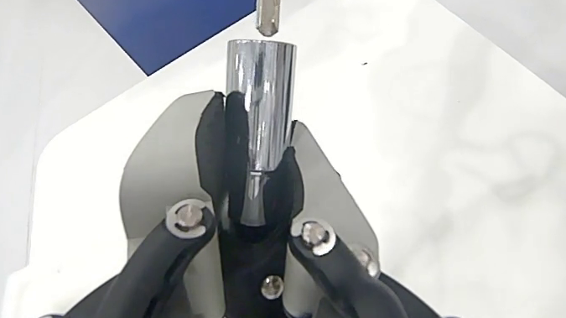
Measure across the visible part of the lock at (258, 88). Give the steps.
Actual size: about 3.6 cm
Edges: (253, 174), (261, 40)
Size in the image = sqrt((261 - 253)^2 + (174 - 40)^2) = 134 px
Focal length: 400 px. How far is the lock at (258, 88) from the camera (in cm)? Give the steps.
Depth = focal length * actual size / size in the image = 400 * 3.6 / 134 = 10.7 cm
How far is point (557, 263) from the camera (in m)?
0.28
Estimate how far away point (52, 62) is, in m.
2.16
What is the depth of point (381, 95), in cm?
42.6
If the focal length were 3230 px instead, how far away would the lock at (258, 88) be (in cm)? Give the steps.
Depth = focal length * actual size / size in the image = 3230 * 3.6 / 134 = 86.8 cm
